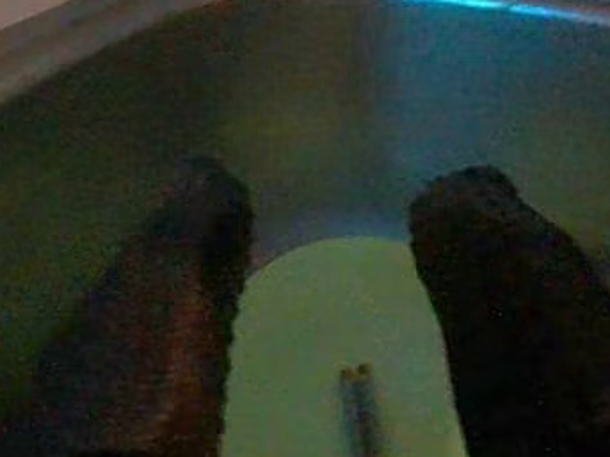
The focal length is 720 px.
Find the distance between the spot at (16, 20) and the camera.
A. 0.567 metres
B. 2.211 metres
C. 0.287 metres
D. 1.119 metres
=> C. 0.287 metres
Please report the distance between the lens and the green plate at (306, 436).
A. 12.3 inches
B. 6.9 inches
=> A. 12.3 inches
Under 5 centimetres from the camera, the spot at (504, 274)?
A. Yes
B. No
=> B. No
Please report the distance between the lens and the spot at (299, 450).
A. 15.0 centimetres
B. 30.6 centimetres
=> B. 30.6 centimetres
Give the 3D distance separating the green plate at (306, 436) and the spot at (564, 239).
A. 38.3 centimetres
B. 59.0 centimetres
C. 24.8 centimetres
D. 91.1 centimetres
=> C. 24.8 centimetres
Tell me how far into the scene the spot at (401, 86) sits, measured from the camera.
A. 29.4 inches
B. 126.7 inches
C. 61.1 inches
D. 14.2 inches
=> D. 14.2 inches
